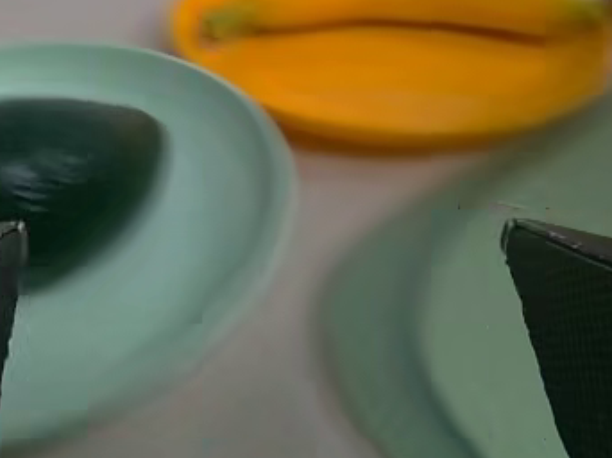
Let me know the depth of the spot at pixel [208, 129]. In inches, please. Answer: 10.1
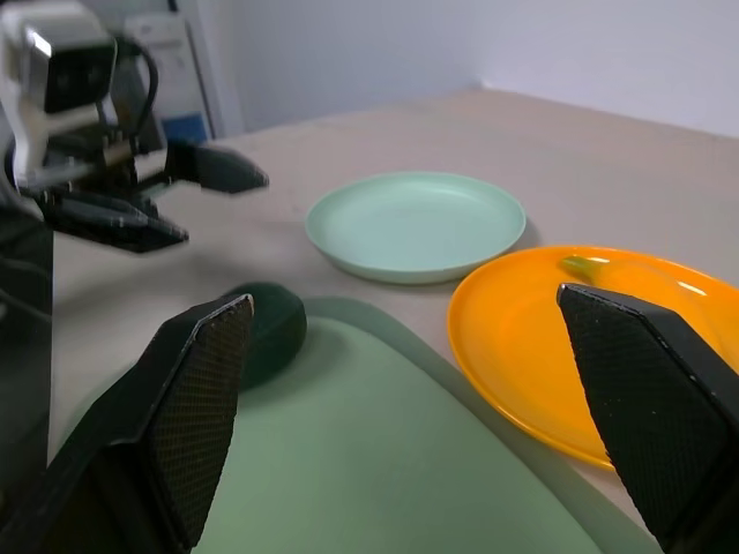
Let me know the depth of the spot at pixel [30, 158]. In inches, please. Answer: 9.9
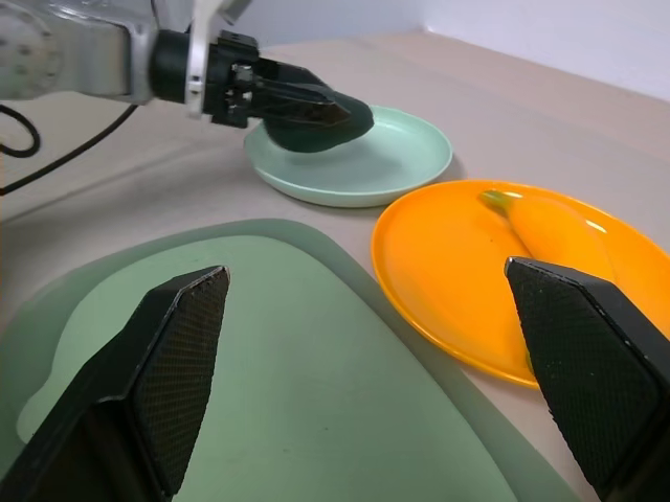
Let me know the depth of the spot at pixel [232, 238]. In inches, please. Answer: 11.6
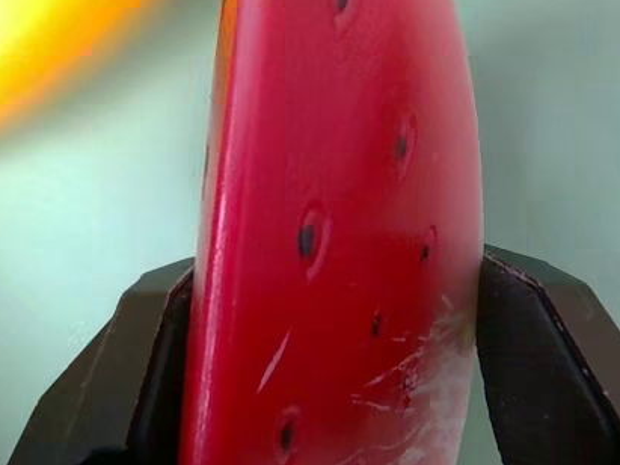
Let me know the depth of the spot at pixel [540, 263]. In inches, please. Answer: 3.4
